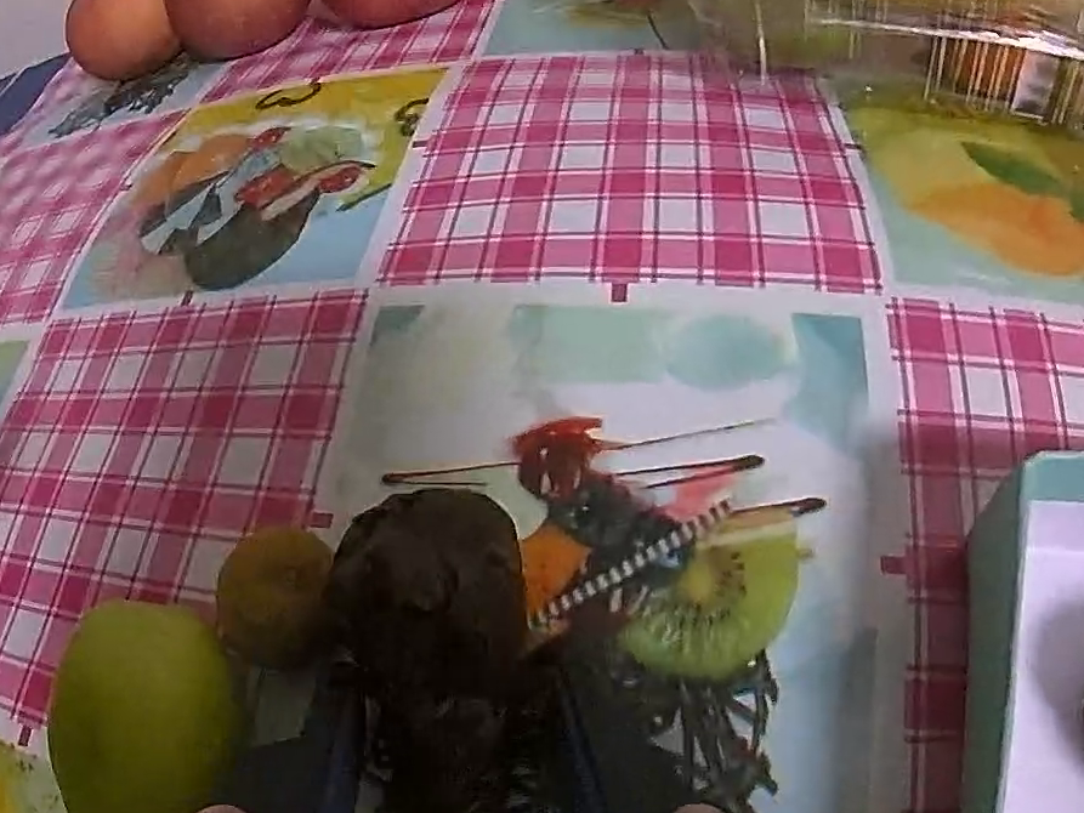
Operator: Would nudging the camera leftward bring the teal-rimmed white box at pixel (x=997, y=630) closer to the middle of the view?
Robot: No.
Operator: Sharing only one half of the picture, left or right, which half would mostly leave out the green fruit at pixel (x=142, y=722)?
Robot: Right.
Operator: With sorted(objs, key=lambda o: o.x), would the small brownish-green fruit at pixel (x=277, y=593) appear before or after a detection at the image's centre column?
Robot: Before.
